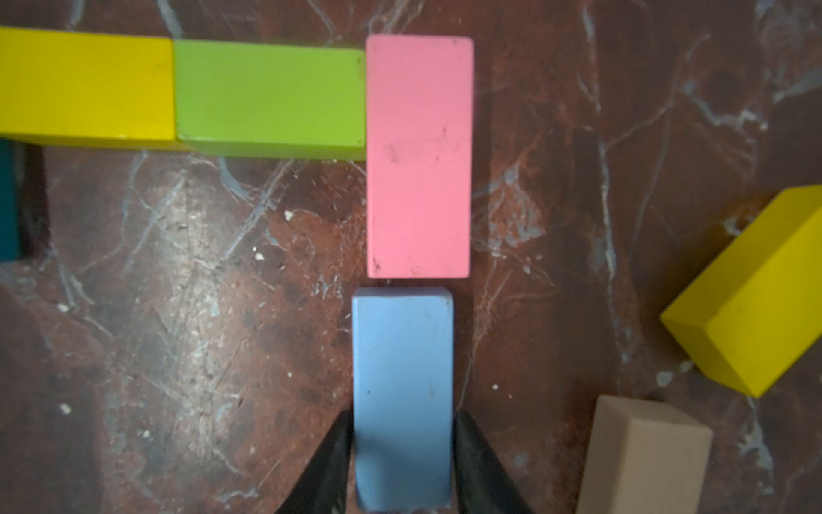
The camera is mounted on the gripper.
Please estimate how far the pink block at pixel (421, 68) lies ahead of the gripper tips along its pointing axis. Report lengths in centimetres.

I'd say 2.7cm.

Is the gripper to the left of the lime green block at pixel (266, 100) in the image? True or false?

False.

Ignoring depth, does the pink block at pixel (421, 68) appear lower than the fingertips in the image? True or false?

False.

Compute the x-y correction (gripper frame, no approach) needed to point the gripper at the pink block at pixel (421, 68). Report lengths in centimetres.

Move 0.4cm to the right and 9.6cm up.

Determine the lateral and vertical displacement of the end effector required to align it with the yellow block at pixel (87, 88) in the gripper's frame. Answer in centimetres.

Shift 8.2cm to the left and 9.1cm up.

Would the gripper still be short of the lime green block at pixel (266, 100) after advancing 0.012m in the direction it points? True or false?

True.

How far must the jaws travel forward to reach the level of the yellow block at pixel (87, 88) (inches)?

Estimated 0.8in.

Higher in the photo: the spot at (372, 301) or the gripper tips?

In the photo, the spot at (372, 301) appears higher than the gripper tips.

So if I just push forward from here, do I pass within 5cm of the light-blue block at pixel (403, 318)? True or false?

True.

